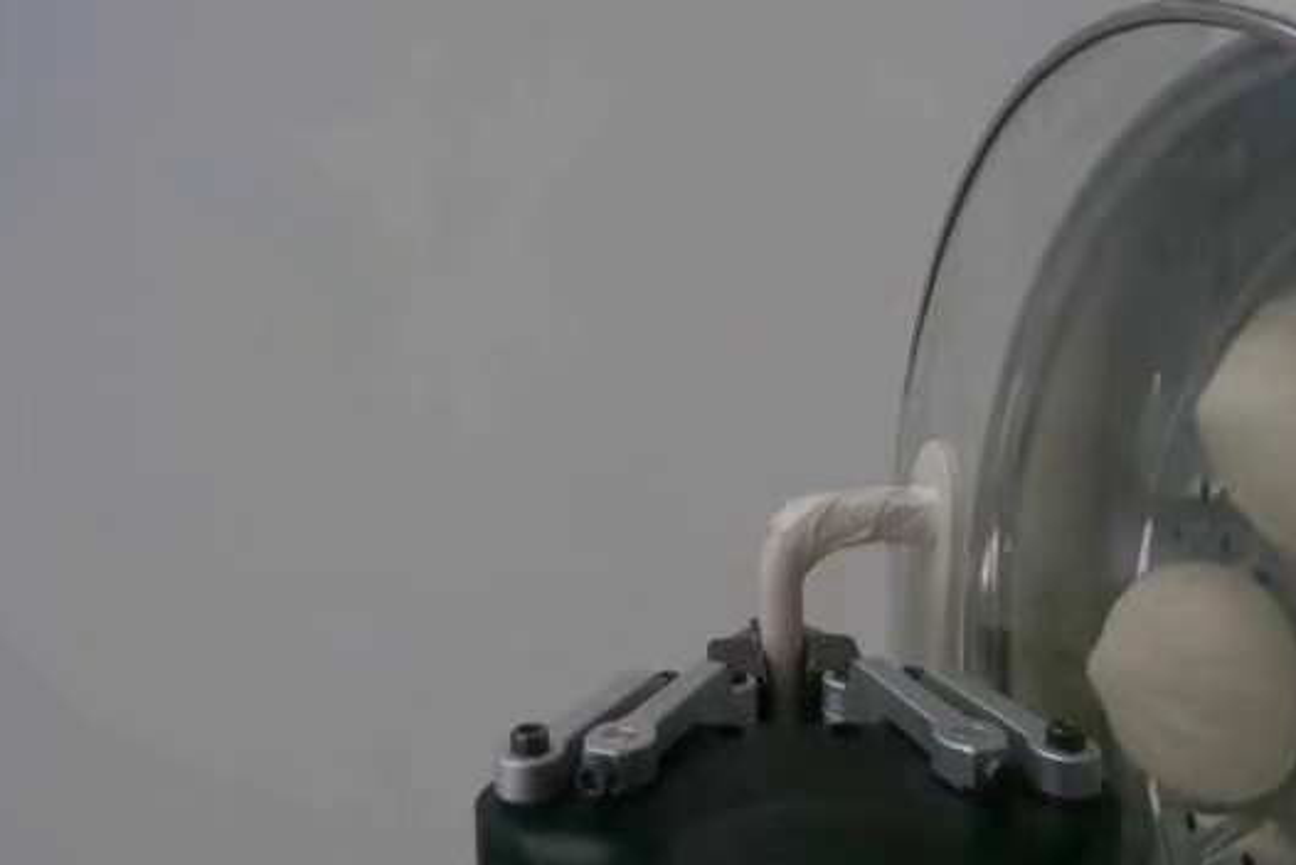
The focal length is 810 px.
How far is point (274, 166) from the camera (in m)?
0.531
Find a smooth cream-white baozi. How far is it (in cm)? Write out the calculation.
Location: (1196, 659)
Opposite edges: (1113, 730), (1294, 640)
Span in the image = sqrt((1294 - 1113)^2 + (730 - 640)^2) = 202 px
Real span: about 6.2 cm
Depth = focal length * real span / span in the image = 810 * 6.2 / 202 = 24.9 cm
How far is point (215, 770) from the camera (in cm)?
48.5
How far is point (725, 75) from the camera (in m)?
0.545
